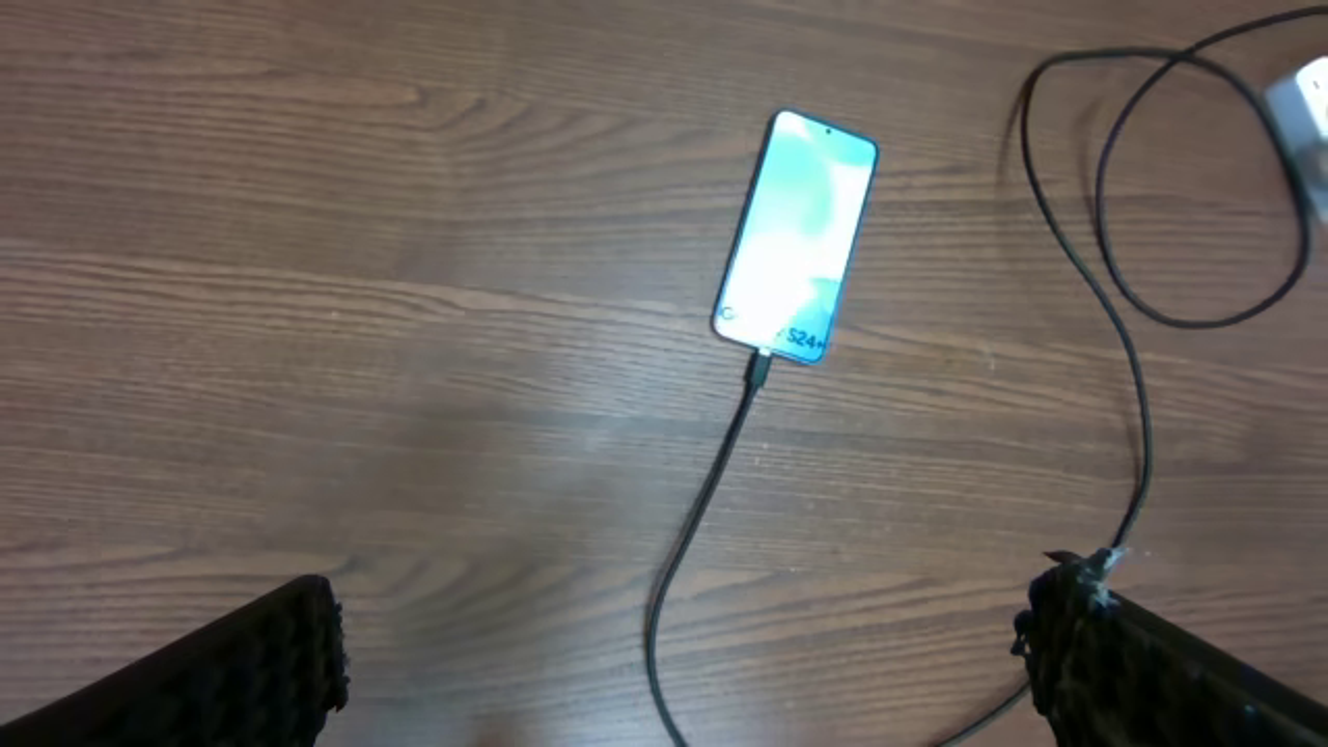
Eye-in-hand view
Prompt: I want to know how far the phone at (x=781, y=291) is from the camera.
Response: 43 cm.

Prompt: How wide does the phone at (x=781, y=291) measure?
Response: 8 cm.

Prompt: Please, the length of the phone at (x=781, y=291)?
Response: 16 cm.

